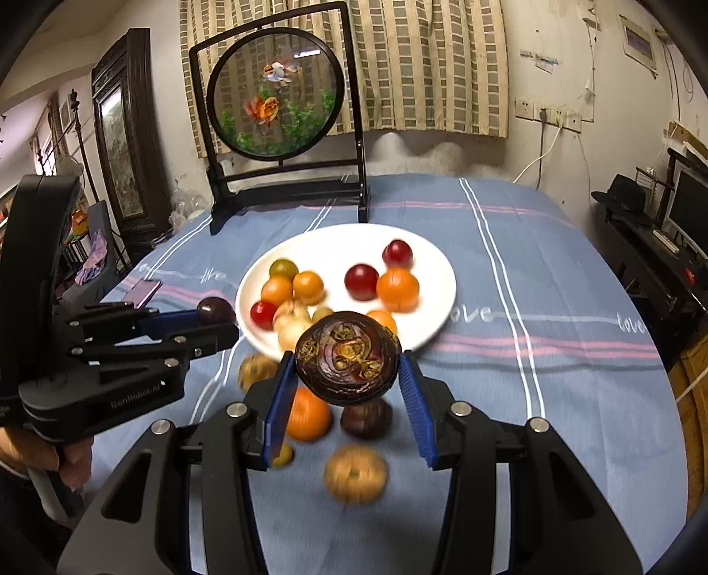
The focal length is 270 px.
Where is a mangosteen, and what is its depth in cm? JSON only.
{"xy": [350, 358], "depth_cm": 10.8}
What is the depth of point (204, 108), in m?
0.44
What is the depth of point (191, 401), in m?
0.23
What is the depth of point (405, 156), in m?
1.04
